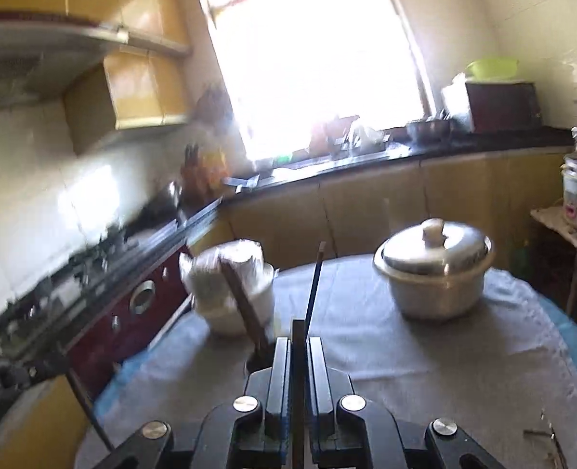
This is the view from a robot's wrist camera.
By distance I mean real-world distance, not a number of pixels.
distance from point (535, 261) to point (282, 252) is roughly 121.3 centimeters
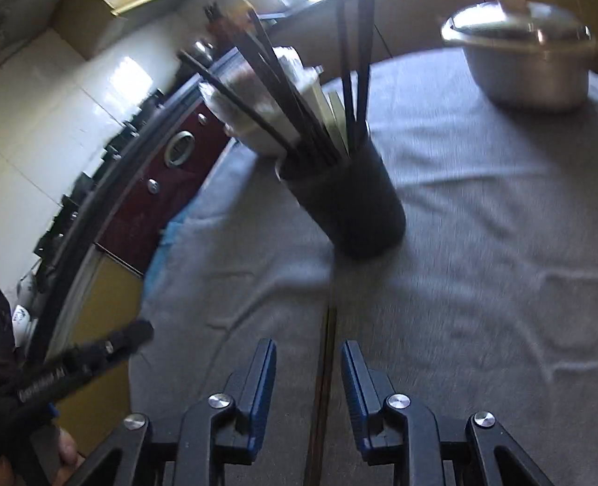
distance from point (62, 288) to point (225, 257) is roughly 32.2 centimeters
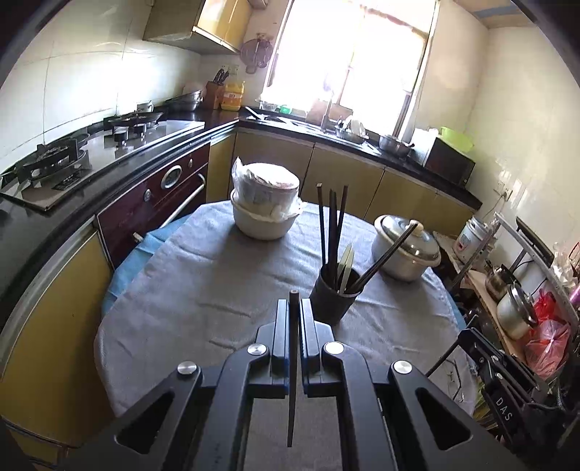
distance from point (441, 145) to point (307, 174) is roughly 96.5 centimeters
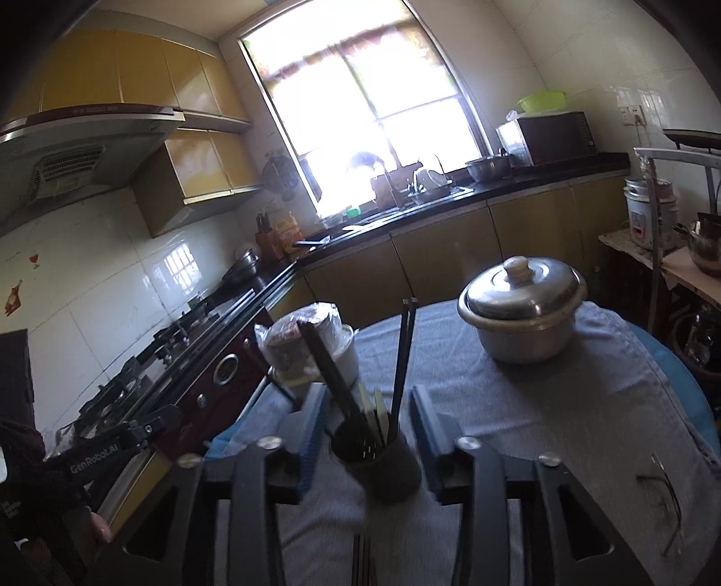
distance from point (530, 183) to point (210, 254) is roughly 167.3 centimeters
